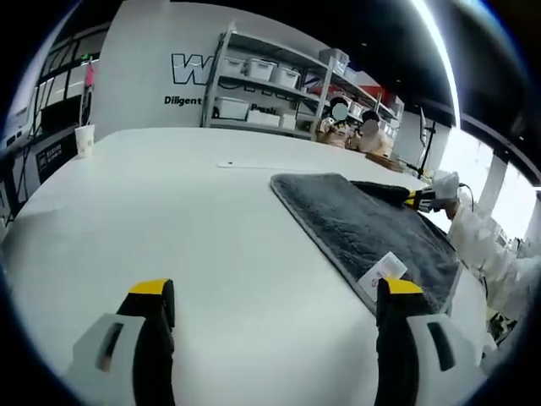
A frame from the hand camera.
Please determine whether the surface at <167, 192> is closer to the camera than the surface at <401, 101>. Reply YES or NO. YES
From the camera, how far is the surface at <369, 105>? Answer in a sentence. The distance from the camera to the surface at <369, 105> is 3.36 meters.
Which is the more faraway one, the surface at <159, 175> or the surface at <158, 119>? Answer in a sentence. Seen from the camera, of the surface at <159, 175> and the surface at <158, 119> the further one is the surface at <158, 119>.
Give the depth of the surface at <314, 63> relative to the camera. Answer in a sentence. Looking through the camera, the surface at <314, 63> is about 1.99 meters away.
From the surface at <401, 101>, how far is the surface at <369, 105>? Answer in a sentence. Measured in 3D, the distance from the surface at <401, 101> to the surface at <369, 105> is 1.72 meters.
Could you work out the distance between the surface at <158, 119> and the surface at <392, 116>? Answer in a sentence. A string stretched from the surface at <158, 119> to the surface at <392, 116> would measure 4.97 meters.
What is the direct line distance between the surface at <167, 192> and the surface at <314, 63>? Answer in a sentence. The actual distance between the surface at <167, 192> and the surface at <314, 63> is close to 2.79 meters.
